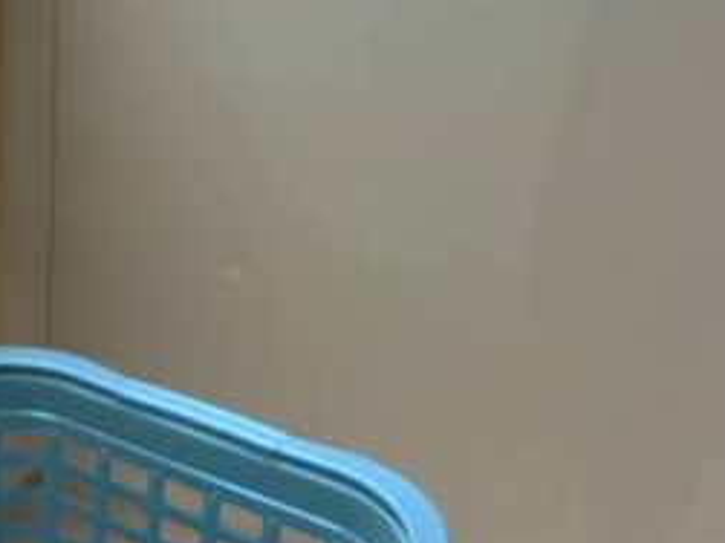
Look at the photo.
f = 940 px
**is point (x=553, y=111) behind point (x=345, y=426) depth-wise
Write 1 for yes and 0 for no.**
0

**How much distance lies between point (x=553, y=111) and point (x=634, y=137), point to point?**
Close to 57 mm.

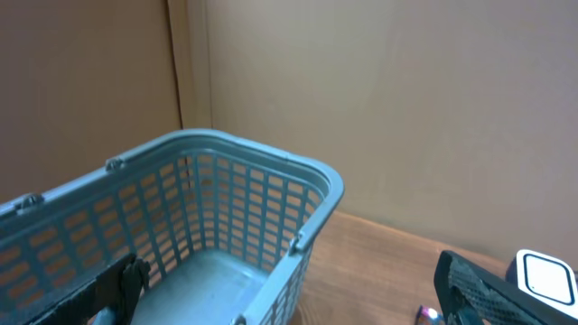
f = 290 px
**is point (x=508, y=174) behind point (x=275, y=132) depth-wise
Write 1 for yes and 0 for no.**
0

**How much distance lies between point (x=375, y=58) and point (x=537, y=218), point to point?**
Close to 476 mm.

